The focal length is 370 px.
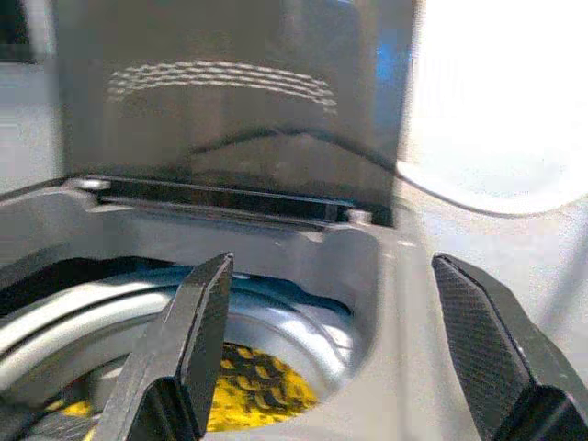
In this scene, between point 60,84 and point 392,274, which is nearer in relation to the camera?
point 392,274

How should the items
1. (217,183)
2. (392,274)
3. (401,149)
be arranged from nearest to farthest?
(392,274)
(401,149)
(217,183)

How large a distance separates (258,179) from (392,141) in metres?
0.149

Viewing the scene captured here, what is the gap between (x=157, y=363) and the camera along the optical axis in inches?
2.73

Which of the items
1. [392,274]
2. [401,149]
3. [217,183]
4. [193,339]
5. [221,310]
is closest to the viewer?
[193,339]

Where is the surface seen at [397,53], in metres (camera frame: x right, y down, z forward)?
(0.095, -0.151, 0.338)

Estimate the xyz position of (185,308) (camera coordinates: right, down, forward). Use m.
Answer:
(-0.024, 0.020, 0.081)

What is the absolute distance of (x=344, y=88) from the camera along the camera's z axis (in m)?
0.357

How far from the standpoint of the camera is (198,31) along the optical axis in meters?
0.379

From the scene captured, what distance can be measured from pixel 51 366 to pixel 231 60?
0.400m

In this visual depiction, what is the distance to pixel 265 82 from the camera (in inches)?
14.86

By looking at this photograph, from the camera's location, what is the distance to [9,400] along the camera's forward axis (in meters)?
0.395

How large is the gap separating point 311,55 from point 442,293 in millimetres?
309

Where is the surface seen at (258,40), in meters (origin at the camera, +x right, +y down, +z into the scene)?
(-0.036, -0.177, 0.367)

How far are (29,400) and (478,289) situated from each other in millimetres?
510

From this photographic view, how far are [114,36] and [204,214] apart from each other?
8.65 inches

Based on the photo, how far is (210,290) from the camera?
87mm

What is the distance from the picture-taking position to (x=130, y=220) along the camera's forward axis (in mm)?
441

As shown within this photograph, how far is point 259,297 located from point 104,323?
0.621ft

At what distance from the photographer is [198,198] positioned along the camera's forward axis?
42.1cm

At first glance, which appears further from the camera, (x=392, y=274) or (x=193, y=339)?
(x=392, y=274)

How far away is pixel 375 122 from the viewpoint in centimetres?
35.6

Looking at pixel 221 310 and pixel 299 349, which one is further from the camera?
pixel 299 349
